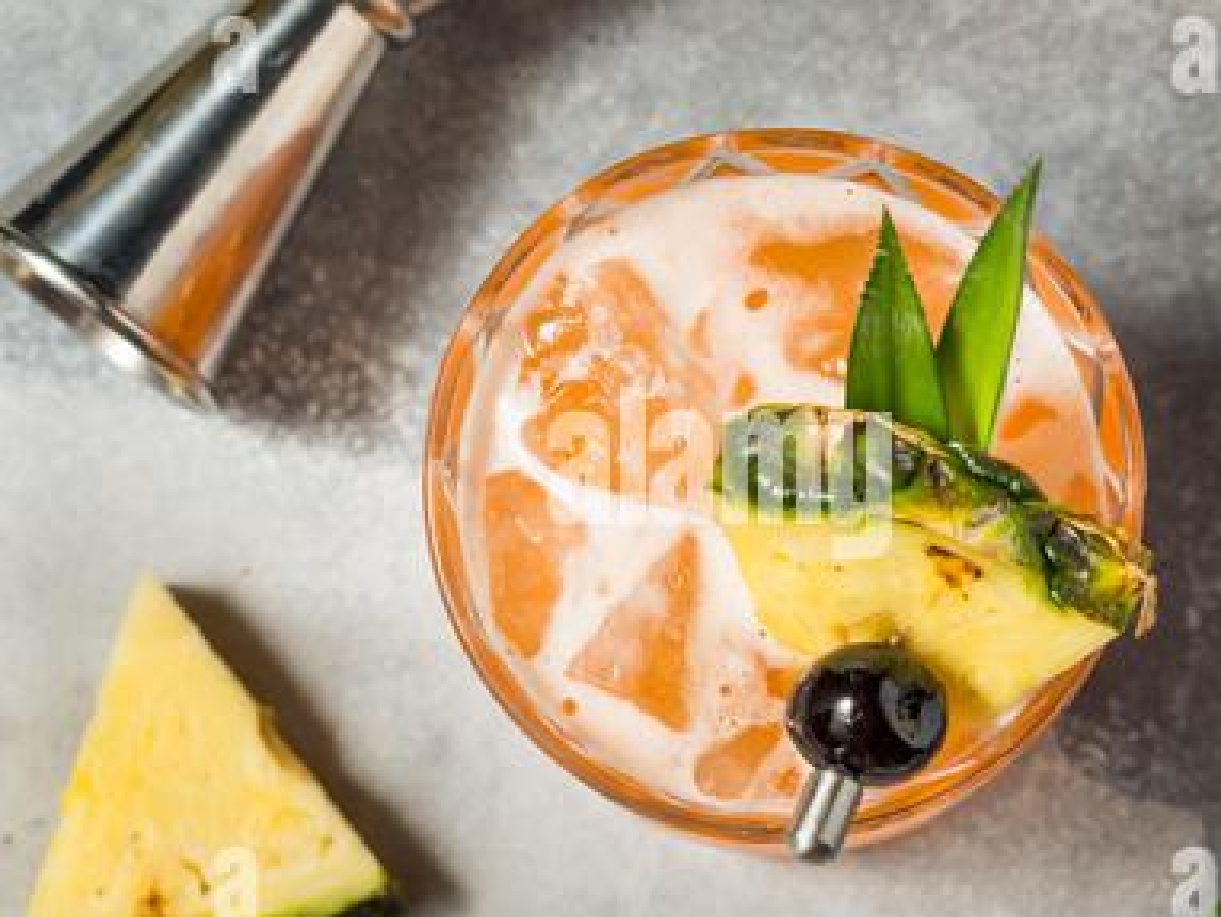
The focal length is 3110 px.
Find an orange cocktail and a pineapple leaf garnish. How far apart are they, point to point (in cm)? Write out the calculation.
Orange cocktail: at (640, 452), depth ≈ 38.8 cm
Pineapple leaf garnish: at (986, 321), depth ≈ 37.2 cm
Offset across the image ≈ 4.4 cm
Depth offset = 38.8 − 37.2 = 1.6 cm
Distance = √(offset across the image² + depth offset²) = √(4.4² + 1.6²) = 4.7 cm
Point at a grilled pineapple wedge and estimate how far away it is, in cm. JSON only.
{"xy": [918, 551], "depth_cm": 34.4}
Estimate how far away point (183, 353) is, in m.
0.43
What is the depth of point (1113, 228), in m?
0.43
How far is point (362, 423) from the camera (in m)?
0.44
